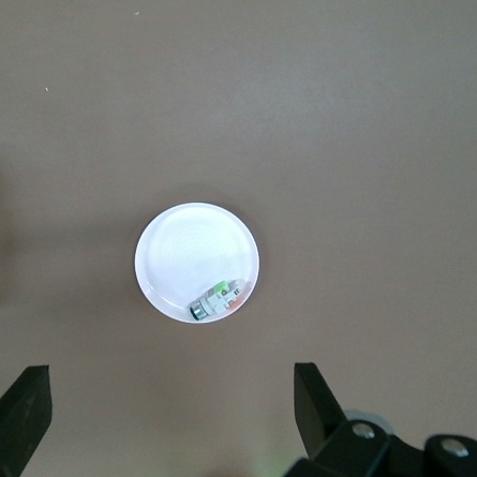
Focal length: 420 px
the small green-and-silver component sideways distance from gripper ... 5 cm right
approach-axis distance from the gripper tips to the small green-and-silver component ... 44 cm
